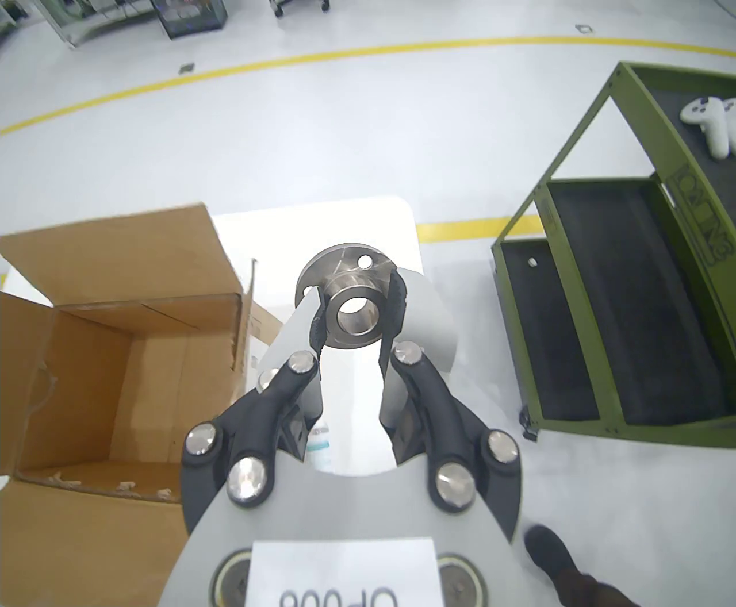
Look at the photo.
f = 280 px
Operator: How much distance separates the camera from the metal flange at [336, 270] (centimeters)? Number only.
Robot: 13
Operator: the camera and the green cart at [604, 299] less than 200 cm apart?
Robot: Yes
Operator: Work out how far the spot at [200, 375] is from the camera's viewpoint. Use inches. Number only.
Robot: 19
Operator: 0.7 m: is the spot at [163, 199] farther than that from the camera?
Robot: Yes
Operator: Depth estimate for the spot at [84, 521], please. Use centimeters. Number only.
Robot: 26
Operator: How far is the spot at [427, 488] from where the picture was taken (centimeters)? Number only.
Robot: 6
